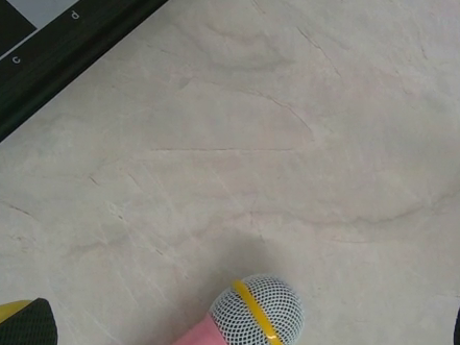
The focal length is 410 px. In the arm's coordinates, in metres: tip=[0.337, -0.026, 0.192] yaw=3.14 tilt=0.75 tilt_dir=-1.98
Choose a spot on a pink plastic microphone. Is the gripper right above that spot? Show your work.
Pink plastic microphone: at (237, 344)
Spot straight below the gripper: (156, 285)
Gap right in the image ≈ 0.038 m
Gap up in the image ≈ -0.029 m
Image right, in the arm's axes = (cos(yaw), sin(yaw)) = (cos(3.14), sin(3.14)) = (-1.000, 0.002)
Image up, in the arm's axes = (-sin(yaw), cos(yaw)) = (-0.002, -1.000)
Move = gap right × image right + gap up × image up = 0.038 × (-1.000, 0.002) + (-0.029) × (-0.002, -1.000) = (-0.038, 0.029) m
New position = tip + move = (0.337, -0.026) + (-0.038, 0.029) = (0.299, 0.003) m
Length of the move = √((-0.038)² + 0.029²) = 0.048 m
Lined up (within 0.02 m)? 0.048 ≥ 0.02, so no
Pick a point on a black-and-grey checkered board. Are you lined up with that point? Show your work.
Black-and-grey checkered board: at (28, 10)
Spot straight below the gripper: (156, 285)
Gap right in the image ≈ -0.079 m
Gap up in the image ≈ 0.145 m
Image right, in the arm's axes = (cos(yaw), sin(yaw)) = (cos(3.14), sin(3.14)) = (-1.000, 0.002)
Image up, in the arm's axes = (-sin(yaw), cos(yaw)) = (-0.002, -1.000)
Move = gap right × image right + gap up × image up = -0.079 × (-1.000, 0.002) + 0.145 × (-0.002, -1.000) = (0.079, -0.145) m
New position = tip + move = (0.337, -0.026) + (0.079, -0.145) = (0.416, -0.171) m
Length of the move = √(0.079² + (-0.145)²) = 0.165 m
Lined up (within 0.02 m)? 0.165 ≥ 0.02, so no
